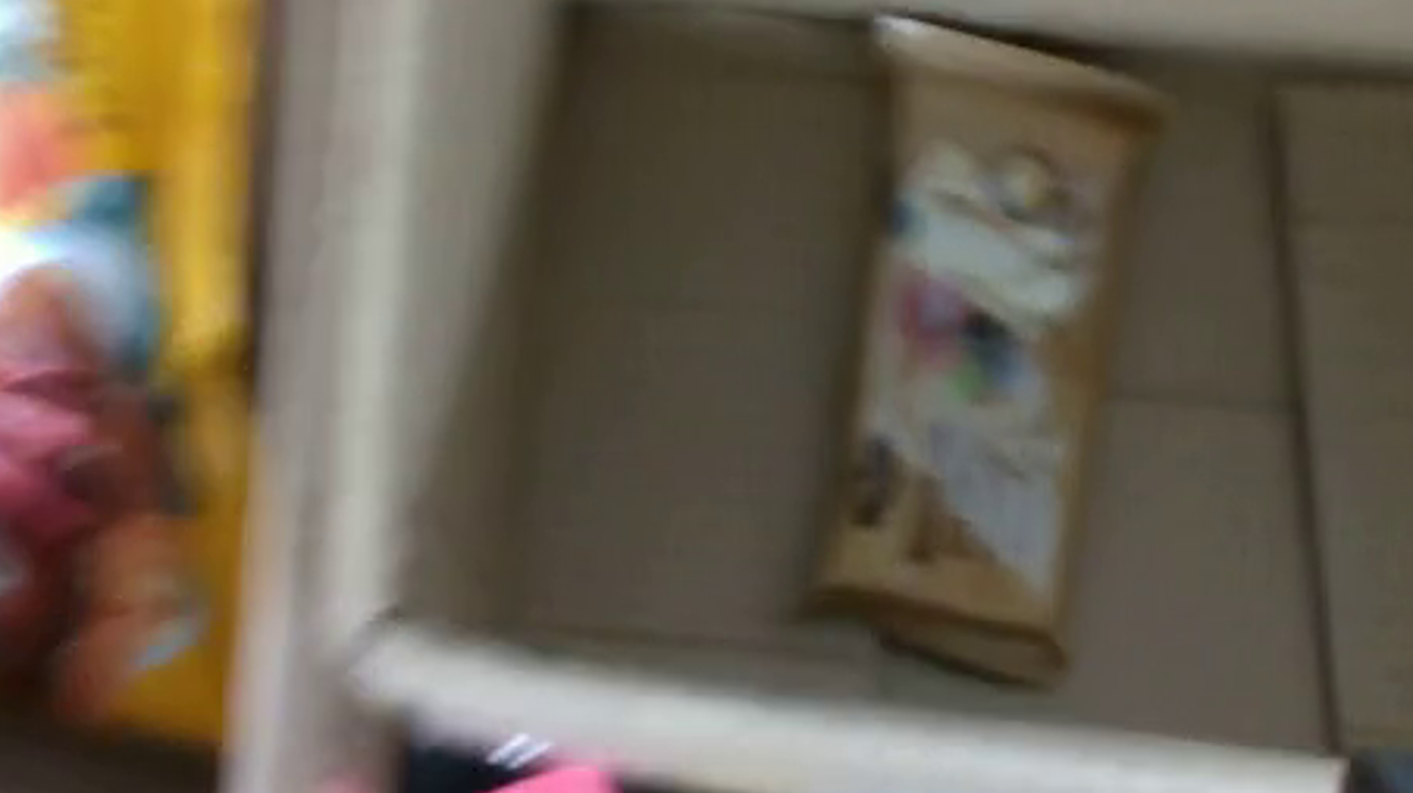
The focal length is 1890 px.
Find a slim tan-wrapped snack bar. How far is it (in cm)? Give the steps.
Position in the image: (979, 349)
Endpoints: (912, 648), (1022, 53)
Size in pixels = √((1022 − 912)² + (648 − 53)²) = 605 px
True size ≈ 14.8 cm
Distance = focal length × true size / size in pixels = 1890 × 14.8 / 605 = 46.2 cm
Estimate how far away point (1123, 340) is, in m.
0.459
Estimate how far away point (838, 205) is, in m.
0.463
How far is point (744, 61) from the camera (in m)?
0.470
